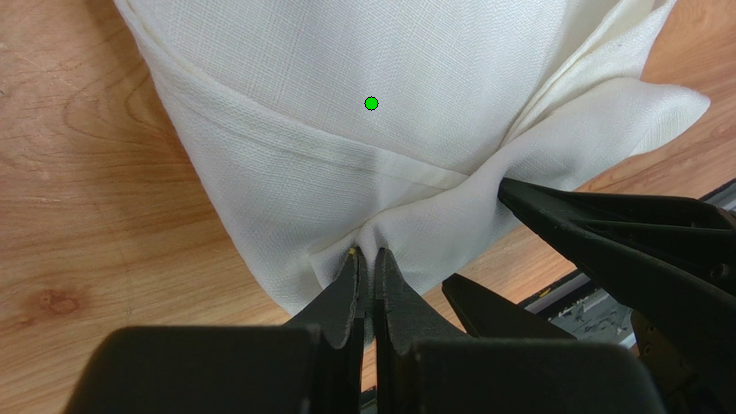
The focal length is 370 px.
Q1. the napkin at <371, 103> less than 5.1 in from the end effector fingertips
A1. yep

